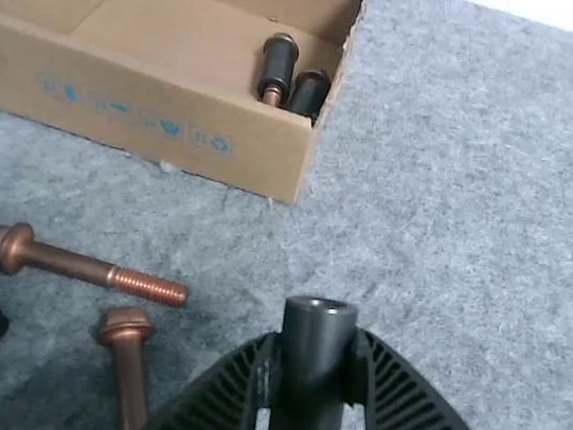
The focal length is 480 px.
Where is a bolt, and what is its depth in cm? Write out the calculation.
Pixel: (126, 328)
Endpoints: (119, 420), (129, 307)
Apparent span = √((129 − 119)² + (420 − 307)²) = 113 px
Actual span ≈ 3.9 cm
Distance from the camera = focal length × actual span / apparent span = 480 × 3.9 / 113 = 16.6 cm
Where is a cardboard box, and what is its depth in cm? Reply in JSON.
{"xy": [151, 78], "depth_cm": 19.0}
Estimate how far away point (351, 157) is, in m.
0.261
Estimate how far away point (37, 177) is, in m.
0.210
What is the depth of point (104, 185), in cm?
21.5
